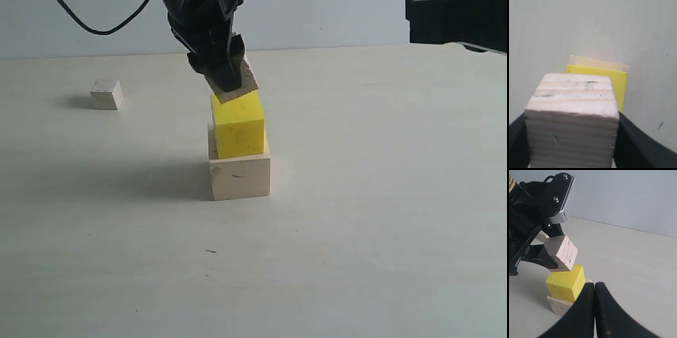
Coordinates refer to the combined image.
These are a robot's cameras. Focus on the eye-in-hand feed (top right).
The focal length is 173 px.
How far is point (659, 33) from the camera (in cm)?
27.9
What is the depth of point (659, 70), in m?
0.283
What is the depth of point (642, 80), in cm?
29.0
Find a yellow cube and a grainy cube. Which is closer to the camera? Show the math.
Yellow cube: pixel (617, 82), depth ≈ 16.5 cm
Grainy cube: pixel (573, 120), depth ≈ 8.3 cm
Depths: 8.3 < 16.5
Closer: grainy cube
